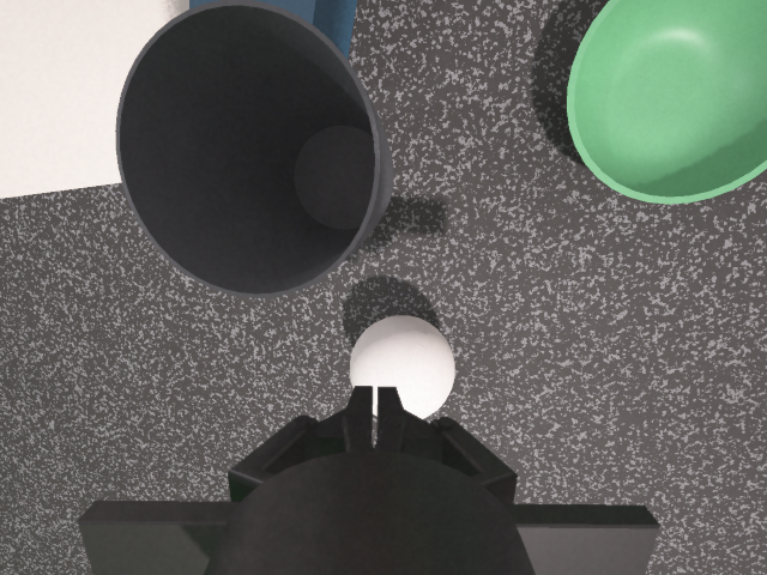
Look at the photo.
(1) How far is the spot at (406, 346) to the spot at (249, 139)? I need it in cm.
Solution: approx. 12 cm
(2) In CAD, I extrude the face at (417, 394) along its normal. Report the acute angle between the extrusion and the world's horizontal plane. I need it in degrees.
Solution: approx. 68°
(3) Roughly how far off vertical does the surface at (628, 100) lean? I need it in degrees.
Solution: approx. 90°
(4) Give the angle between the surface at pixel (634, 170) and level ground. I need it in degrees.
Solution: approx. 46°
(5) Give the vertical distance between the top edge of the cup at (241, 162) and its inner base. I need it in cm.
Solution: approx. 11 cm
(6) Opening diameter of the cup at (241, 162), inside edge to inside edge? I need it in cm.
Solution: approx. 8 cm
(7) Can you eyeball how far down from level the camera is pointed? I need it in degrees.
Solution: approx. 73°
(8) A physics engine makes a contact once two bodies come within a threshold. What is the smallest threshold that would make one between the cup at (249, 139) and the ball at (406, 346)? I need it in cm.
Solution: approx. 4 cm
